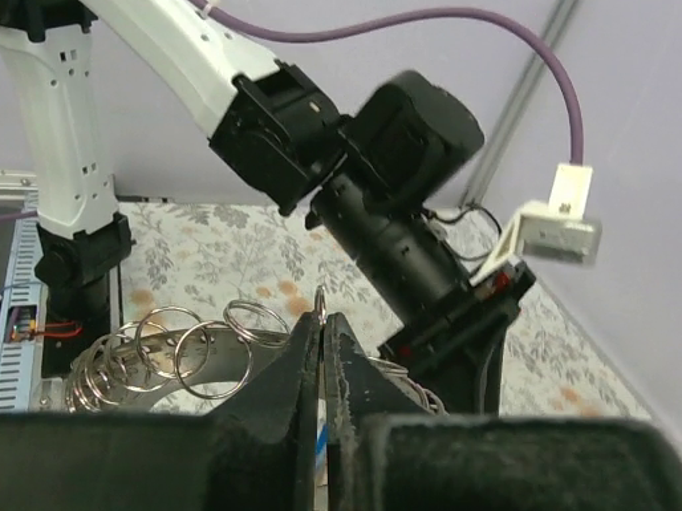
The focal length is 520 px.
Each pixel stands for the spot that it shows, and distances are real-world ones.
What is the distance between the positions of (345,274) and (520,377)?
296 mm

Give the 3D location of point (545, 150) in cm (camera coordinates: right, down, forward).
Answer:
(37.9, -19.4, 96.9)

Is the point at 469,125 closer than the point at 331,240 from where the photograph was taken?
Yes

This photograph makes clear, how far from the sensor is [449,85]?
0.946m

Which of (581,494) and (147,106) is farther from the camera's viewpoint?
(147,106)

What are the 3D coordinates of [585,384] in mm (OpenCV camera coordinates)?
(361, 190, 772)

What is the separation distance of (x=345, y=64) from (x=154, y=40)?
557mm

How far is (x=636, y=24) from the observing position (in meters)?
0.800

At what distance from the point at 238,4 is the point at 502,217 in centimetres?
65.3

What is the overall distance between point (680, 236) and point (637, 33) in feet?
1.043

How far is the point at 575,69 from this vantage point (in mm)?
903

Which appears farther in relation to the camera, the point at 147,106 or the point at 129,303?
the point at 147,106

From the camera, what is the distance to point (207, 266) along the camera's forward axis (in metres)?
0.744

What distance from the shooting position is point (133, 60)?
2.417 feet

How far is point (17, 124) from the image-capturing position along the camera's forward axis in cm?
74.2

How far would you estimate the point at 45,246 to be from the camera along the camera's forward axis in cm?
52.0

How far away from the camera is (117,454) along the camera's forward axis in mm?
32

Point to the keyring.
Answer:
[165, 343]
